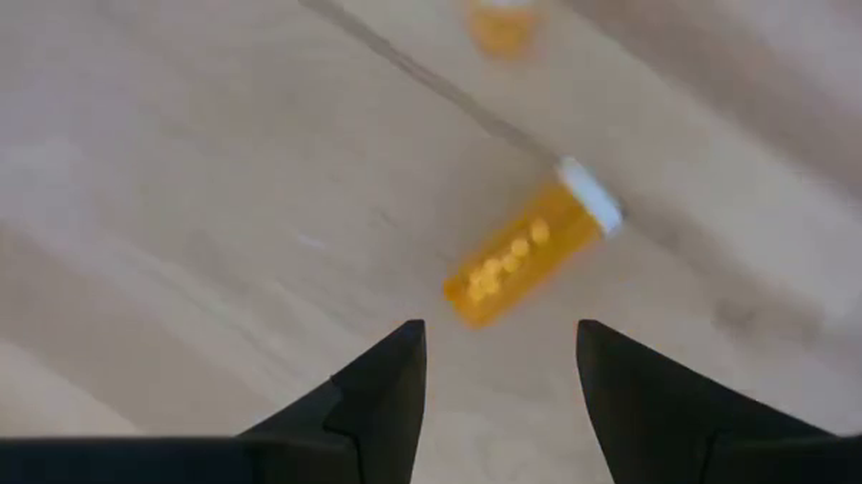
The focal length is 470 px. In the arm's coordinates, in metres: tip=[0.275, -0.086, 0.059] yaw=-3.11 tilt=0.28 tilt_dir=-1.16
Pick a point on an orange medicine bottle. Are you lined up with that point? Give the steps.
Orange medicine bottle: at (529, 258)
Going straight down, the gripper lands at: (507, 305)
Offset right in the image ≈ 0.007 m
Offset up in the image ≈ 0.016 m
Image right, in the arm's axes = (cos(yaw), sin(yaw)) = (cos(-3.11), sin(-3.11)) = (-1.000, -0.032)
Image up, in the arm's axes = (-sin(yaw), cos(yaw)) = (0.032, -1.000)
Move = offset right × image right + offset up × image up = 0.007 × (-1.000, -0.032) + 0.016 × (0.032, -1.000) = (-0.006, -0.016) m
New position = tip + move = (0.275, -0.086) + (-0.006, -0.016) = (0.269, -0.102) m
Length of the move = √((-0.006)² + (-0.016)²) = 0.017 m
Lined up (within 0.02 m)? 0.017 < 0.02, so yes
